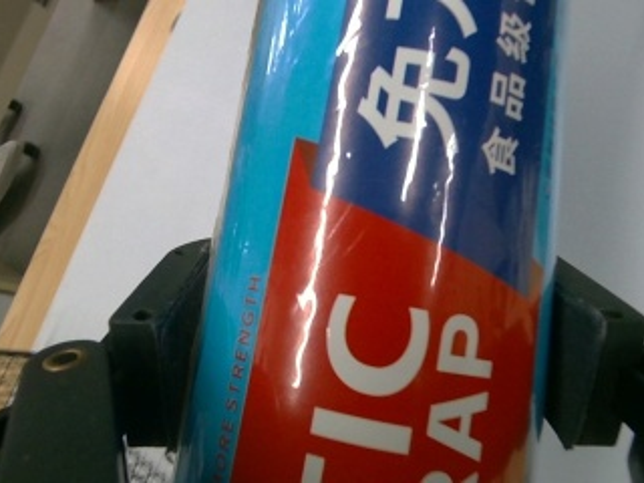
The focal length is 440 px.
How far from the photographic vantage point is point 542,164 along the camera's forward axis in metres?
0.072

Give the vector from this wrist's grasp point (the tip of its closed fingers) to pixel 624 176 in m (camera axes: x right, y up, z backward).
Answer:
(0.133, 0.038, -0.089)

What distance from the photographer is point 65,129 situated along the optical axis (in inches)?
59.62

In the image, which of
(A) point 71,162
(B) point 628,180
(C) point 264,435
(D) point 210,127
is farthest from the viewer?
(A) point 71,162

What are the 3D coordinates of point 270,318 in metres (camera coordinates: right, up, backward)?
(-0.008, -0.012, -0.065)

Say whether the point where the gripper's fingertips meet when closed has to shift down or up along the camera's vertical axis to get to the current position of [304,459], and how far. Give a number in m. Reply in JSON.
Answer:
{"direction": "down", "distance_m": 0.023}

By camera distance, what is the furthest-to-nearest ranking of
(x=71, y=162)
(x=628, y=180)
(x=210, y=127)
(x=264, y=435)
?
(x=71, y=162), (x=210, y=127), (x=628, y=180), (x=264, y=435)

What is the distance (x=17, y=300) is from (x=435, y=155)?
483 mm

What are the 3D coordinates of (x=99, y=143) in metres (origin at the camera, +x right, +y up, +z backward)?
(-0.225, 0.099, -0.434)

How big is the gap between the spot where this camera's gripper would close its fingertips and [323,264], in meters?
0.051

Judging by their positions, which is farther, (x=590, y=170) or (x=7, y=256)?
(x=7, y=256)

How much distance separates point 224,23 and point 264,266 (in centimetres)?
36.2

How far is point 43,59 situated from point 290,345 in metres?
2.160

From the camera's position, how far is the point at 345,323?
0.062m

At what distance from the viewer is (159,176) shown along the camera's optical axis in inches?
13.80

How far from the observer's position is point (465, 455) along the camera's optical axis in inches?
2.47

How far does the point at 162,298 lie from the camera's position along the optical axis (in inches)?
2.91

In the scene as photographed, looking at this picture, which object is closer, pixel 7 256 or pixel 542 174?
pixel 542 174

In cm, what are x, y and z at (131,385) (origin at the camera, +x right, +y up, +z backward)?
(-3.1, -2.4, -7.0)

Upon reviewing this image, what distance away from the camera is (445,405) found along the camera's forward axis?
6.2 cm

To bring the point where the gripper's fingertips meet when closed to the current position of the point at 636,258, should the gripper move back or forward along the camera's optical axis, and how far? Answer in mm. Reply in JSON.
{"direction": "forward", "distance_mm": 79}

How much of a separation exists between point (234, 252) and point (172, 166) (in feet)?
0.994

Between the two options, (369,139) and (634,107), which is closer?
(369,139)

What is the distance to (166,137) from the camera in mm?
361

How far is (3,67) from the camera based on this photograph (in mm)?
1098

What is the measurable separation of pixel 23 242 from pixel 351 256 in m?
1.714
